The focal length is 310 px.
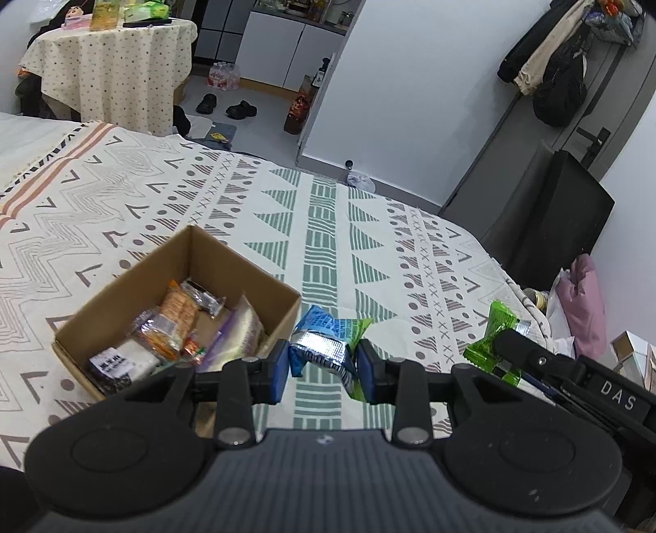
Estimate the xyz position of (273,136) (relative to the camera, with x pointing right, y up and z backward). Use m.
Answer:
(-0.313, 0.854, -1.754)

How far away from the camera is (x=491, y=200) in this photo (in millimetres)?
1325

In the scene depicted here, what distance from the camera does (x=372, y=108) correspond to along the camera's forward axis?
1.36 meters

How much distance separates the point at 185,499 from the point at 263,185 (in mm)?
602

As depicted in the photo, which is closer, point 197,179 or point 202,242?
point 202,242

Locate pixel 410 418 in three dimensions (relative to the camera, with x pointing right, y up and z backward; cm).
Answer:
(2.1, -3.5, -6.6)

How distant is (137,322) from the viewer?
287 millimetres

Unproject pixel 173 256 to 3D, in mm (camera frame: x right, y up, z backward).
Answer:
(-166, 18, -308)

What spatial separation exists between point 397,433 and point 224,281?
12.01 inches

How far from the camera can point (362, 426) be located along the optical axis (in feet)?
1.06

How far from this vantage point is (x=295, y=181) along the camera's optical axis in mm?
638

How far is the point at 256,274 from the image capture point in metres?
0.31

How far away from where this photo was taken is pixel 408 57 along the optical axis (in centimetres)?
113.5

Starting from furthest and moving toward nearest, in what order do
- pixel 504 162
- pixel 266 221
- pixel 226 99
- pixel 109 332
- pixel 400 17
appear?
pixel 226 99 → pixel 504 162 → pixel 400 17 → pixel 266 221 → pixel 109 332

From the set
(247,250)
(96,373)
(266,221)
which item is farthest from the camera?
(266,221)

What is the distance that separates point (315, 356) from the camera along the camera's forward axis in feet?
0.44

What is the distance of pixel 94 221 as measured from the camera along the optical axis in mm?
380

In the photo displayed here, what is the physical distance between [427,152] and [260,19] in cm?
180.3

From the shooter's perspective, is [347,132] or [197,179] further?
[347,132]

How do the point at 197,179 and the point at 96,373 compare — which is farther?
the point at 197,179

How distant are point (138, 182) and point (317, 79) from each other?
1.46m

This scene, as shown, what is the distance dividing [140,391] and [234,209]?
0.47 meters

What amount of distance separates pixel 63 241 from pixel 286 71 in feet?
8.22
